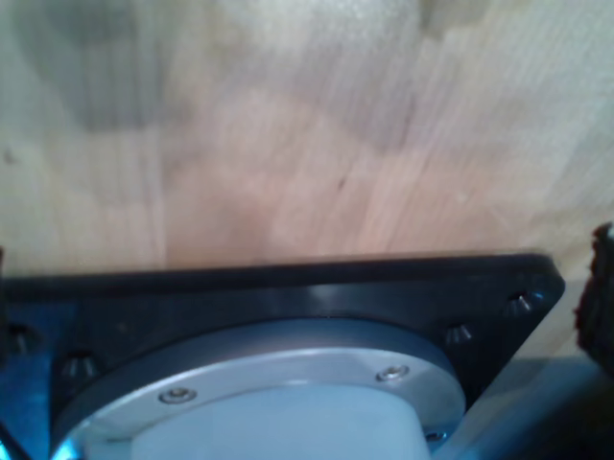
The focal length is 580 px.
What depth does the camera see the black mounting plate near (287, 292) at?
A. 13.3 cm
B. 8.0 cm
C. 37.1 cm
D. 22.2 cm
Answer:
A. 13.3 cm
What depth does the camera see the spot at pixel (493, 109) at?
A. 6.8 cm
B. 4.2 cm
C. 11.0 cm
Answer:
C. 11.0 cm
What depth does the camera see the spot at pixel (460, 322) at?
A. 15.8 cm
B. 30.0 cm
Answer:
A. 15.8 cm
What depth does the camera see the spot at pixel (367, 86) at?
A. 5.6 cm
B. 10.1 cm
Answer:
B. 10.1 cm
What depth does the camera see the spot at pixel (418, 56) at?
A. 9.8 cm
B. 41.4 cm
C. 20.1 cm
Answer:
A. 9.8 cm
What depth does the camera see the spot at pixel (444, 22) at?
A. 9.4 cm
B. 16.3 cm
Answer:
A. 9.4 cm
